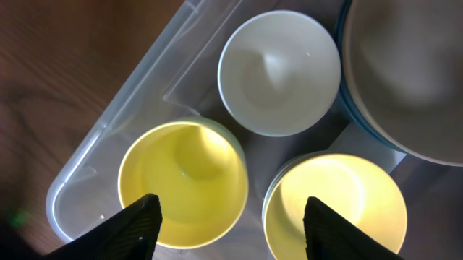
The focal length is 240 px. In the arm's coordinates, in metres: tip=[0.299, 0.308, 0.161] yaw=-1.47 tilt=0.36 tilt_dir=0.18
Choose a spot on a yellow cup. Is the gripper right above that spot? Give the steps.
Yellow cup: pixel (184, 165)
Going straight down, the gripper lands at: (234, 149)
Offset right in the image ~ -0.047 m
Offset up in the image ~ -0.010 m
Image right, in the arm's axes = (cos(yaw), sin(yaw)) = (cos(-1.47), sin(-1.47)) = (0.101, -0.995)
Image up, in the arm's axes = (-sin(yaw), cos(yaw)) = (0.995, 0.101)
Move = offset right * image right + offset up * image up = -0.047 * (0.101, -0.995) + (-0.010) * (0.995, 0.101) = (-0.015, 0.046) m
Target = tip + move = (0.299, 0.308) + (-0.015, 0.046) = (0.284, 0.354) m
Distance to move = sqrt((-0.015)**2 + 0.046**2) = 0.048 m
Lined up (within 0.02 m)? 0.048 >= 0.02, so no
